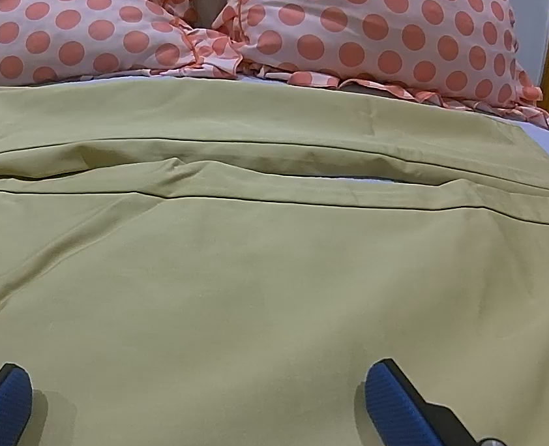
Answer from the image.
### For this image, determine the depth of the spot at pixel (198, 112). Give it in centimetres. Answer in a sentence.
In camera coordinates, the spot at pixel (198, 112) has a depth of 26.8 cm.

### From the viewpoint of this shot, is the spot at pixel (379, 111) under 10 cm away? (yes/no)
No.

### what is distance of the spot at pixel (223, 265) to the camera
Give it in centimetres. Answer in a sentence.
Along the camera's viewing axis, the spot at pixel (223, 265) is 15.1 cm out.

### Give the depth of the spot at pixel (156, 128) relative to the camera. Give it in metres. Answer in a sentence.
The distance from the camera to the spot at pixel (156, 128) is 0.237 m.

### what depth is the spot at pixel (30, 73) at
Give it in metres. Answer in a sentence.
From the lens, the spot at pixel (30, 73) is about 0.359 m away.

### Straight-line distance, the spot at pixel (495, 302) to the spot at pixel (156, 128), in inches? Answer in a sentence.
Measured point to point, the spot at pixel (495, 302) and the spot at pixel (156, 128) are 8.2 in apart.

